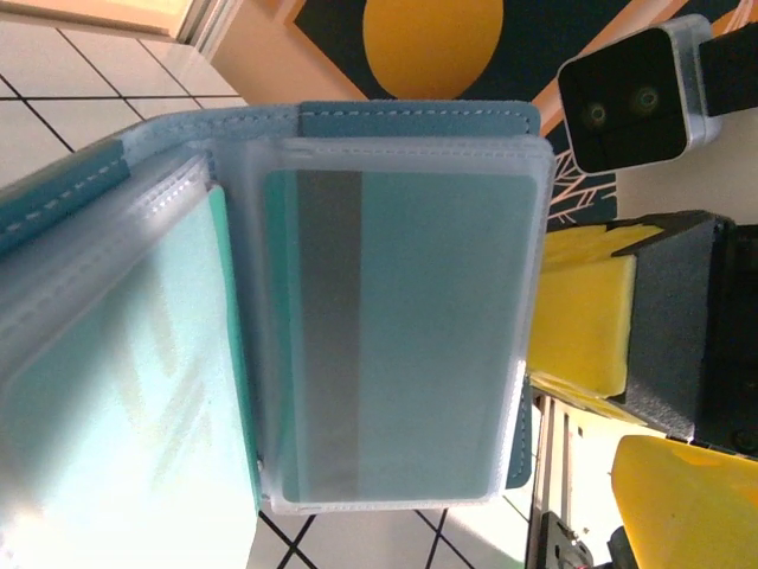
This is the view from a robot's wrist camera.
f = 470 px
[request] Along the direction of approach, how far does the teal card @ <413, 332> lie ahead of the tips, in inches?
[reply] 0.3 inches
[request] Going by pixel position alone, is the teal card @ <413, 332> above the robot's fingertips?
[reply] yes
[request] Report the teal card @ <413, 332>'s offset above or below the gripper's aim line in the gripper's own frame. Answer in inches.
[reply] up: 1.0 inches
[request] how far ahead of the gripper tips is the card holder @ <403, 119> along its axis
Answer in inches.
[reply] 1.3 inches
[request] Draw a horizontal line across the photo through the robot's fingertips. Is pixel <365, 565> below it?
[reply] yes
